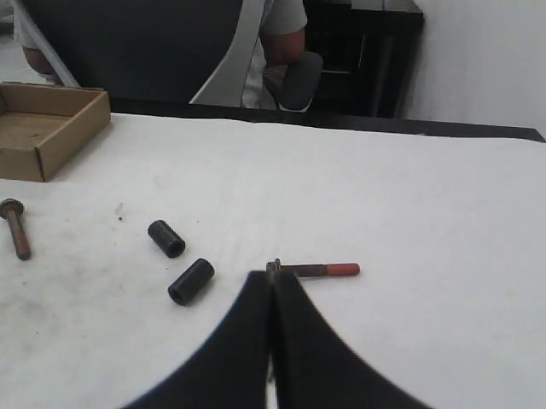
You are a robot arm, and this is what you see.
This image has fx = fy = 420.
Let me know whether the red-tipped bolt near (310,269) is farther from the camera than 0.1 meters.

yes

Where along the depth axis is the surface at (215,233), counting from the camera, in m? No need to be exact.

0.38 meters

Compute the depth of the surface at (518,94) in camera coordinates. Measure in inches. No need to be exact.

25 inches

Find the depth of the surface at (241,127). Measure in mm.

558 millimeters

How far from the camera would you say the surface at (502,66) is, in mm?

685 millimeters

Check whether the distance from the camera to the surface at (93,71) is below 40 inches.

yes

